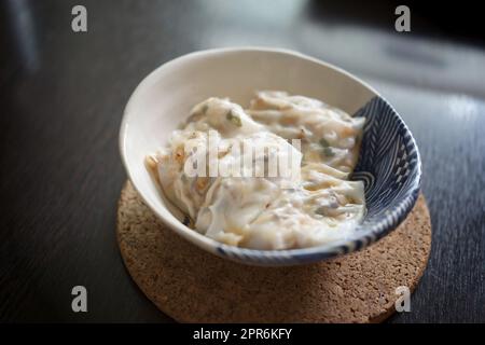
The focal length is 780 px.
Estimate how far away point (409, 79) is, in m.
0.60
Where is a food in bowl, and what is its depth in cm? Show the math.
Location: (257, 175)
Edge pixels: (147, 162), (362, 183)
Size in pixels = √((362 - 147)² + (183 - 162)²) = 216 px
Actual size ≈ 12.0 cm
Depth = focal length × actual size / size in pixels = 780 × 12.0 / 216 = 43.3 cm
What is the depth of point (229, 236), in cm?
40.1
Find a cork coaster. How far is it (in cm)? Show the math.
Location: (268, 286)
Edge pixels: (126, 266), (417, 281)
Size in pixels = √((417 - 126)² + (281 - 266)²) = 291 px
Actual size ≈ 16.1 cm
Depth = focal length × actual size / size in pixels = 780 × 16.1 / 291 = 43.2 cm
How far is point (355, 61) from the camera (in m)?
0.62
